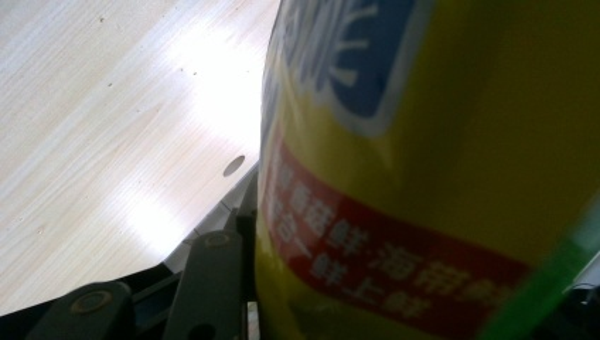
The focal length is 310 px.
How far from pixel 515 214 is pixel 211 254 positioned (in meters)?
0.065

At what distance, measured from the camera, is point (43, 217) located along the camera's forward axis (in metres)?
0.278

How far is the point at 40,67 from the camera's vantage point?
0.175 metres

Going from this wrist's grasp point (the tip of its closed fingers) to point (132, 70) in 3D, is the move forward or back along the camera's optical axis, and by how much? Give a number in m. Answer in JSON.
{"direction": "forward", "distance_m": 0.111}

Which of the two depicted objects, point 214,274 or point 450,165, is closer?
point 450,165

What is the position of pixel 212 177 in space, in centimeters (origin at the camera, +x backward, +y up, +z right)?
(-42.5, -0.9, -11.8)

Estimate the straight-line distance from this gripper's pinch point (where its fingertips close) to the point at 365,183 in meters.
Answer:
0.059

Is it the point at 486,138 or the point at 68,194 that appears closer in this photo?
the point at 486,138

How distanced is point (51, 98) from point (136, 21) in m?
0.073

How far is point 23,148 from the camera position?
0.688 ft

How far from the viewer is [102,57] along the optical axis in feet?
0.650

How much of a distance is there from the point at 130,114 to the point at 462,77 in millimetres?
272

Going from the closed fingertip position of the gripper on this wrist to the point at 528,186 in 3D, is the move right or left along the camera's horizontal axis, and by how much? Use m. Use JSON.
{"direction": "right", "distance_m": 0.028}

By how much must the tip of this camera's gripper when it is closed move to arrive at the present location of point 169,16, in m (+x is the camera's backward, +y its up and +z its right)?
(-0.097, 0.114, -0.098)

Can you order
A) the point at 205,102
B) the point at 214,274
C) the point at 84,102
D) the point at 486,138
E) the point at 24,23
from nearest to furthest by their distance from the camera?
the point at 486,138 < the point at 214,274 < the point at 24,23 < the point at 84,102 < the point at 205,102

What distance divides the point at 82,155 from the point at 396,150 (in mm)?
288

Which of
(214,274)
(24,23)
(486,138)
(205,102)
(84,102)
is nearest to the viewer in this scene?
(486,138)

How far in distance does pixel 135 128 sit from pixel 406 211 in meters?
0.282

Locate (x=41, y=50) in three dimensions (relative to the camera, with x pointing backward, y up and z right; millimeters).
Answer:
(-169, 67, -142)

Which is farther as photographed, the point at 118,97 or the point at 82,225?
the point at 82,225

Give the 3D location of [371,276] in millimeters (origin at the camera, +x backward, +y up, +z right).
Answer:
(-57, -20, 14)

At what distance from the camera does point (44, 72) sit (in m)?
0.179

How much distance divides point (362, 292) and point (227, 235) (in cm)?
4.2

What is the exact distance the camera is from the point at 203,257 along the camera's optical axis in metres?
0.076

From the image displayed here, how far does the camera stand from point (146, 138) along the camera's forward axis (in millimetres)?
295

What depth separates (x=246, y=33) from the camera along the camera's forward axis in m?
0.278

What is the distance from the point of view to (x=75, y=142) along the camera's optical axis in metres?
0.243
